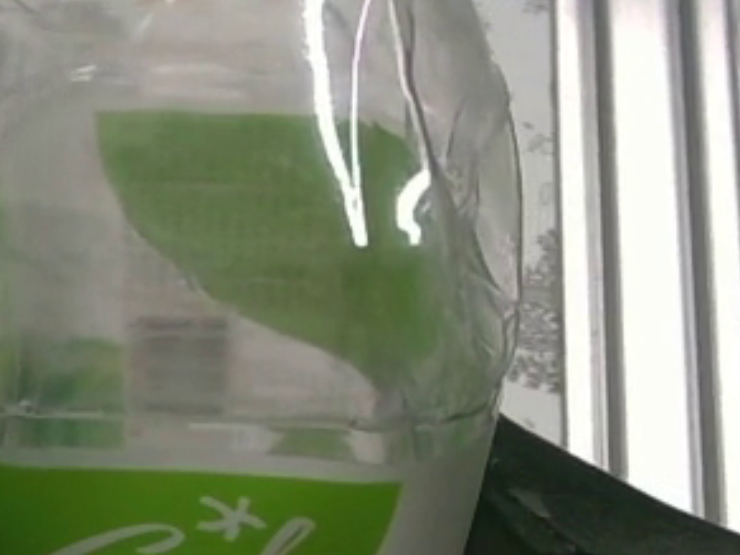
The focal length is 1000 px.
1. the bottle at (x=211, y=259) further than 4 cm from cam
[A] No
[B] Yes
B
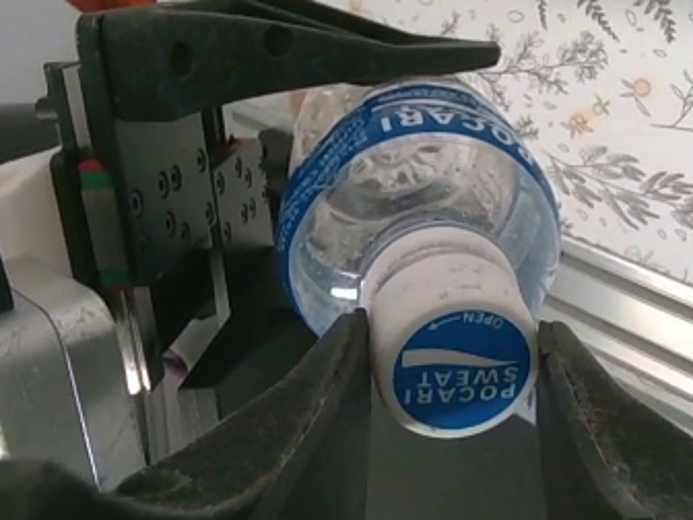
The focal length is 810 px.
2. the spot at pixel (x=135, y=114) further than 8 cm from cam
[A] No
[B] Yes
B
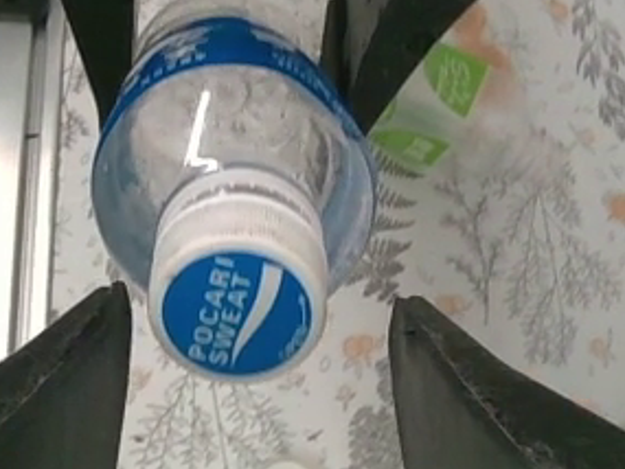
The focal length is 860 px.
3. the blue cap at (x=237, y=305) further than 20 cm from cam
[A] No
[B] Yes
A
